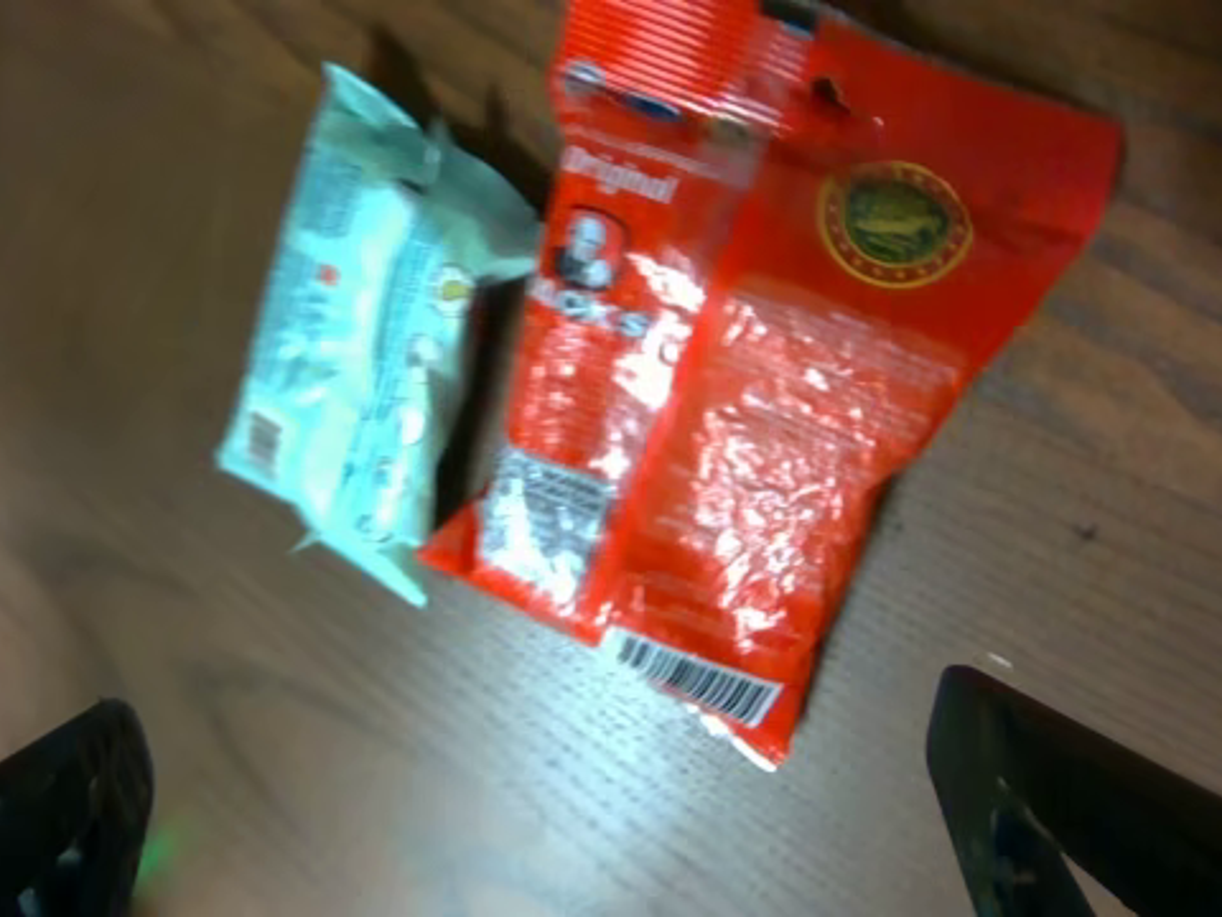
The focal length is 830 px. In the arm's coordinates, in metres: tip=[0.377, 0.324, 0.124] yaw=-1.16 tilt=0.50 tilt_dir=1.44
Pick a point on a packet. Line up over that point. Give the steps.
Packet: pixel (408, 230)
Where the gripper would land: (710, 537)
Offset right in the picture ~ -0.076 m
Offset up in the picture ~ 0.068 m
Picture right, in the arm's axes = (cos(yaw), sin(yaw)) = (cos(-1.16), sin(-1.16)) = (0.399, -0.917)
Picture up, in the arm's axes = (-sin(yaw), cos(yaw)) = (0.917, 0.399)
Move = offset right * picture right + offset up * picture up = -0.076 * (0.399, -0.917) + 0.068 * (0.917, 0.399) = (0.032, 0.097) m
Target = tip + move = (0.377, 0.324) + (0.032, 0.097) = (0.409, 0.421) m
Distance to move = sqrt(0.032**2 + 0.097**2) = 0.102 m
Lined up to begin with (within 0.02 m)? 0.102 >= 0.02, so no
